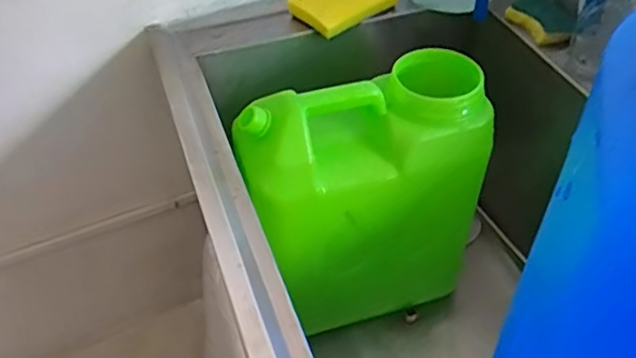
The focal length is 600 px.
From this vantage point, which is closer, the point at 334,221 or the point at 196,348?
the point at 334,221

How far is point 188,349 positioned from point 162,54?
0.725 meters

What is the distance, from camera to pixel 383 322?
3.164 ft

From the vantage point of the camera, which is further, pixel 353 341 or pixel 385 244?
pixel 353 341

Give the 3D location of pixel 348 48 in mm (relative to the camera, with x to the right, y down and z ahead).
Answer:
(47, -202, 926)

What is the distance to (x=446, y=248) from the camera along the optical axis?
0.877 meters

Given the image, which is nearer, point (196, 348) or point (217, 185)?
point (217, 185)

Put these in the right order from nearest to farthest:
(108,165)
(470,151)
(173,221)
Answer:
(470,151), (108,165), (173,221)

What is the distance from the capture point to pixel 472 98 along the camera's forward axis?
2.423 ft

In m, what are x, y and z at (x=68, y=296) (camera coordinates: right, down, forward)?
(-0.485, 0.229, 1.163)

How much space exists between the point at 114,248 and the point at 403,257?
58.8cm

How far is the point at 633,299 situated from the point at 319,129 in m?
0.587

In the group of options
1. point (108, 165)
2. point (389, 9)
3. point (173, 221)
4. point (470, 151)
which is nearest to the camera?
point (470, 151)

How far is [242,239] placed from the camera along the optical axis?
60.6cm

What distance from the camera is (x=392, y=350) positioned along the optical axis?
3.177 ft

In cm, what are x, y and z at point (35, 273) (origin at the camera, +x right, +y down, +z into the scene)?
(-51.2, 17.1, 108.6)

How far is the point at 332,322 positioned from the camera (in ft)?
3.044

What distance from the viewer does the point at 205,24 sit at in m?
0.883

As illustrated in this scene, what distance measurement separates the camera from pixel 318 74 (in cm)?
95.1

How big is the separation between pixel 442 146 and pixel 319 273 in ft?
0.796

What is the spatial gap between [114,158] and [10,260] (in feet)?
0.836

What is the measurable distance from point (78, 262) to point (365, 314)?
557 millimetres

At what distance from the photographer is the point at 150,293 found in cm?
128.4
